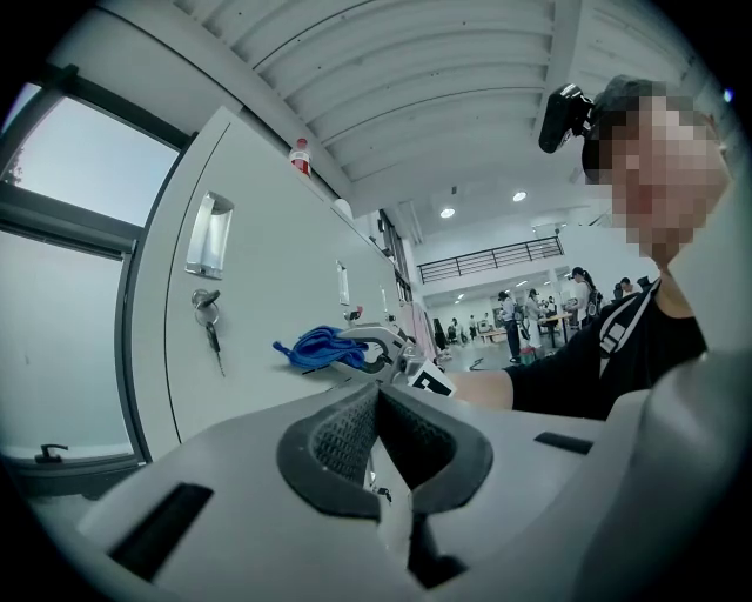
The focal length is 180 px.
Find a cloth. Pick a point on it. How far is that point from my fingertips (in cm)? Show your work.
Where the fingertips would meet: at (388, 381), depth ≈ 11.0 cm
Cloth: at (314, 348), depth ≈ 24.3 cm
Ahead = object depth − fingertip depth = 24.3 − 11.0 = 13.3 cm
Right of the fingertips ≈ -9.7 cm
Down from the fingertips ≈ 1.7 cm
Total distance = √(ahead² + right² + down²) = √(13.3² + (-9.7)² + 1.7²) = 16.5 cm
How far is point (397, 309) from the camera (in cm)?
85.9
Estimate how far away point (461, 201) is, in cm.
458.4
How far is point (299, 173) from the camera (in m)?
0.313
